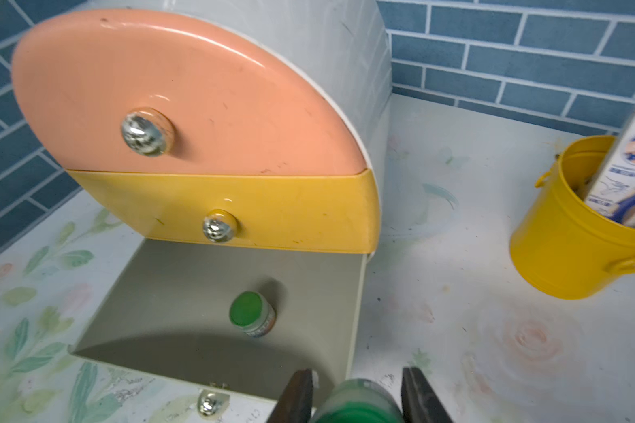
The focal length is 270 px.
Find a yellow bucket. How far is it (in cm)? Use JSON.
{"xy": [571, 249], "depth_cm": 23.1}
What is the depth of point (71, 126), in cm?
16.1
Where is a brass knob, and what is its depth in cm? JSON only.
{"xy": [148, 128], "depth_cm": 13.1}
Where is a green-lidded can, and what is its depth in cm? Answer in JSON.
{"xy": [253, 313], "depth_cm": 25.3}
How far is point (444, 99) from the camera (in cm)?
49.0
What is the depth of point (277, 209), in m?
0.191
